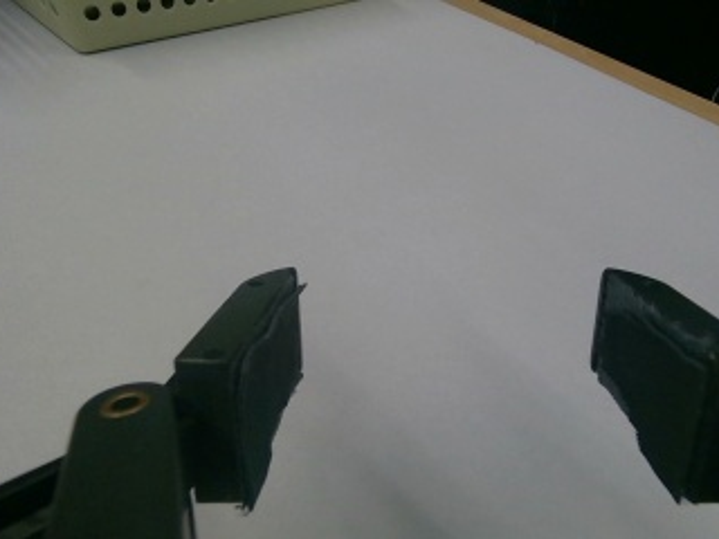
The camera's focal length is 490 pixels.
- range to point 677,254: 22 centimeters
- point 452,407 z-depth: 16 centimeters
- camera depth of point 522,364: 17 centimeters
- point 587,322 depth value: 19 centimeters
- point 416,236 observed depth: 21 centimeters
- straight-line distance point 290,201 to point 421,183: 7 centimeters
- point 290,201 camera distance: 23 centimeters
